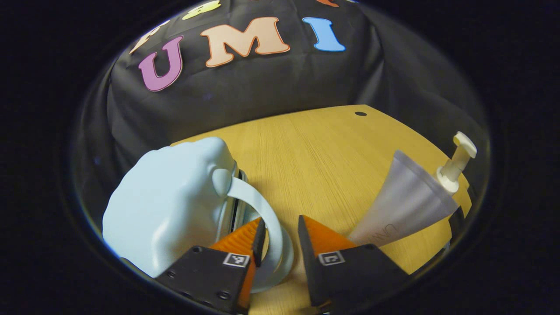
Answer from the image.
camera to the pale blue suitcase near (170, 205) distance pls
~0.094 meters

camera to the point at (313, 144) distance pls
~0.380 meters

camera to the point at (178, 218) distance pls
~0.091 meters

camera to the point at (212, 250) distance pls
~0.066 meters

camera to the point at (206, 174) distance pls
~0.136 meters

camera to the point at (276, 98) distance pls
~0.559 meters

